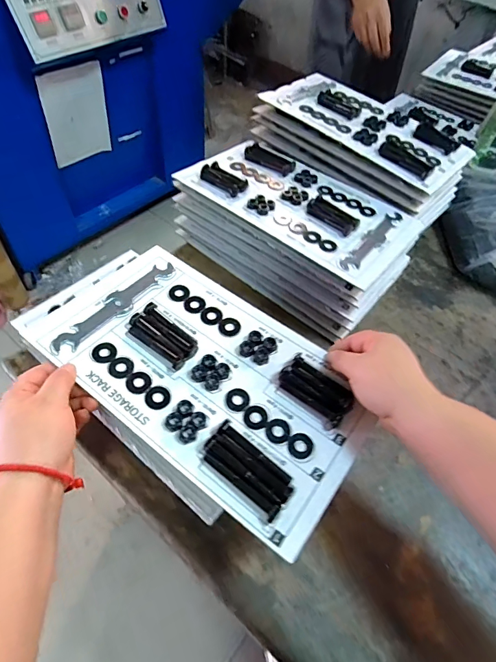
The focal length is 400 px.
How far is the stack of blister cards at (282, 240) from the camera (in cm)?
63.9
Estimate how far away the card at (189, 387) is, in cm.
41.5
